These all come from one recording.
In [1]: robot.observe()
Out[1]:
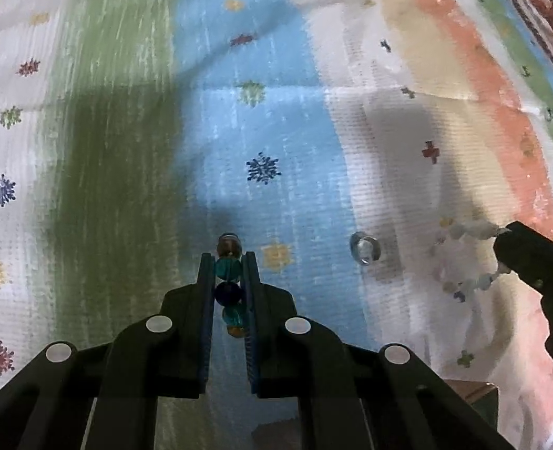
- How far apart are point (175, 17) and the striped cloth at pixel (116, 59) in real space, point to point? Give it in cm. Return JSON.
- {"result_cm": 6.8}
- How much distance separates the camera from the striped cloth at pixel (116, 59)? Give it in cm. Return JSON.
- {"result_cm": 20.7}
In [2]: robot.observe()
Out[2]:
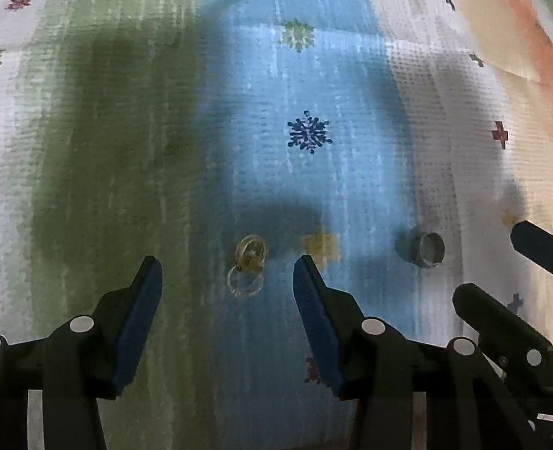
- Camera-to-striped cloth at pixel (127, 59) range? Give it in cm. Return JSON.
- {"result_cm": 14.1}
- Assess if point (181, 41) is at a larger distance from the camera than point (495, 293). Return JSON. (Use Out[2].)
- {"result": false}
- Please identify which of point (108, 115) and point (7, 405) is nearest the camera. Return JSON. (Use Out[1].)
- {"result": "point (7, 405)"}
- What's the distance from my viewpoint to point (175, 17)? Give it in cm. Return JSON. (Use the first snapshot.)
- {"result_cm": 22.8}
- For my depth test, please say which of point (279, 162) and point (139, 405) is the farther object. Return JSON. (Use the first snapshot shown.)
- {"result": "point (279, 162)"}
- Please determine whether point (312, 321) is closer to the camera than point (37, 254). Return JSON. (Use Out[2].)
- {"result": true}
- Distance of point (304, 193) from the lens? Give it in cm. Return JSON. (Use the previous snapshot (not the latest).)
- {"result_cm": 21.6}
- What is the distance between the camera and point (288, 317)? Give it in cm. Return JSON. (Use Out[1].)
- {"result_cm": 8.8}
